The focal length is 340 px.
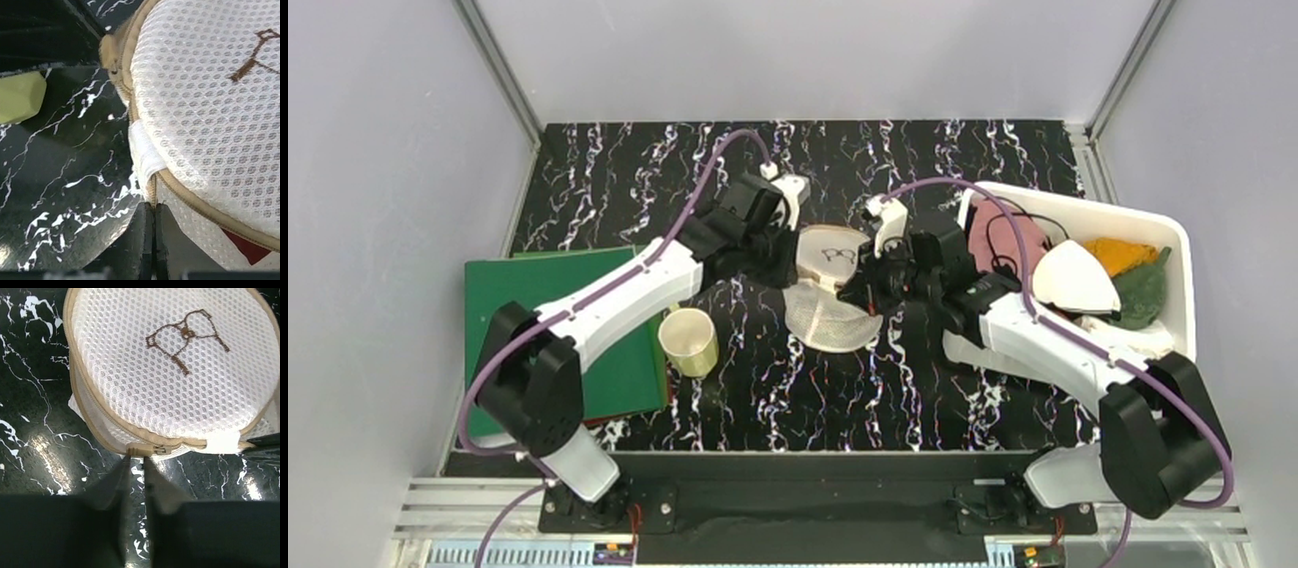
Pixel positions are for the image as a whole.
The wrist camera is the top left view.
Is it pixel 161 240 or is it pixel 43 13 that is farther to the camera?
pixel 43 13

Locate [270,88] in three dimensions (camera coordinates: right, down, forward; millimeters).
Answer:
(54, -21, 142)

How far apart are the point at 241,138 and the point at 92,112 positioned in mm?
218

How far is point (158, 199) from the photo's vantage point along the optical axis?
0.138 metres

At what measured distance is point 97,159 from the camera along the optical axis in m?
0.321

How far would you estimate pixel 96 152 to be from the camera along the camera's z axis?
1.060 feet

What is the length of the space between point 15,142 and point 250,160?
29.5 cm

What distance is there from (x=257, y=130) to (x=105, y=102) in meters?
0.212

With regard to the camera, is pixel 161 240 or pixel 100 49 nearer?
pixel 161 240

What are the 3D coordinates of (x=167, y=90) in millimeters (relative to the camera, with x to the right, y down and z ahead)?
(11, -20, 140)

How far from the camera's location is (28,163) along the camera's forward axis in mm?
356

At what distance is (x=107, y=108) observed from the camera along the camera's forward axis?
1.073 ft

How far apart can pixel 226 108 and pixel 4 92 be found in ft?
0.748

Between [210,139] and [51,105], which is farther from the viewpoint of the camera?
[51,105]

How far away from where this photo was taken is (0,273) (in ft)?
0.113

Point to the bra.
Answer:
(244, 247)

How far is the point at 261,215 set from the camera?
0.403ft

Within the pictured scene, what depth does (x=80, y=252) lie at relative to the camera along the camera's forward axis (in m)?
0.309
